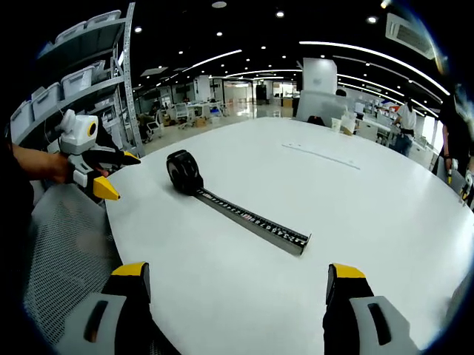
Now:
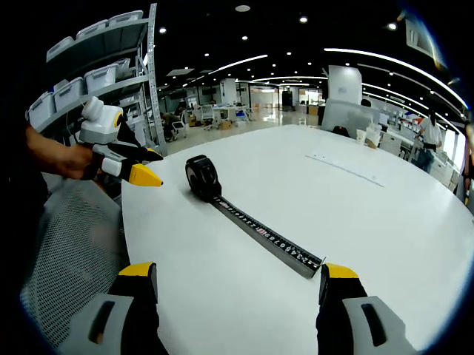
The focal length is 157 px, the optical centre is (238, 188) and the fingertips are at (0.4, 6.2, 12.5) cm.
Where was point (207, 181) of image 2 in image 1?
[188, 174]
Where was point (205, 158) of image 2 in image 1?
[185, 152]
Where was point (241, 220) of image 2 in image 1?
[226, 208]
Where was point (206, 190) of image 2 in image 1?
[188, 184]
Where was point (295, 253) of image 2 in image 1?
[281, 233]
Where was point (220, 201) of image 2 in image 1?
[203, 193]
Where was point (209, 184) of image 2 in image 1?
[191, 177]
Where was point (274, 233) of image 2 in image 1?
[259, 217]
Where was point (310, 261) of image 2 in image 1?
[297, 239]
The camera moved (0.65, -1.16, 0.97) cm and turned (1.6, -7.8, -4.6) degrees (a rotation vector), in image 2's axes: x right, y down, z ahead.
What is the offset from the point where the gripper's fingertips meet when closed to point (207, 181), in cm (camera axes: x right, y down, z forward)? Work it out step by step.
Same point in image 1: (188, 174)
Lens distortion: small
Without the rotation = (188, 174) rotated by (-1.6, 7.8, 4.6) degrees = (212, 176)
Disparity in x = 212 - 207 = 5 px, too small to triangulate
Depth by eye ≈ 30.3 cm
Right of the camera ≈ -6.3 cm
Down from the camera ≈ -1.4 cm
From the fingertips = (right, down, depth) - fingertips = (-6.3, -1.4, 30.3) - (0.4, 6.2, 12.5) = (-6.7, -7.6, 17.8) cm
Between the fingers? no
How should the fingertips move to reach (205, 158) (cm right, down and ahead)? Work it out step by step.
Same point in image 1: (185, 152)
Lens distortion: small
Without the rotation = (185, 152) rotated by (-1.6, 7.8, 4.6) degrees = (211, 155)
Disparity in x = 211 - 205 = 6 px, too small to triangulate
Depth by eye ≈ 30.8 cm
Right of the camera ≈ -6.7 cm
Down from the camera ≈ -6.1 cm
From the fingertips = (right, down, depth) - fingertips = (-6.7, -6.1, 30.8) - (0.4, 6.2, 12.5) = (-7.1, -12.3, 18.3) cm
Between the fingers? no
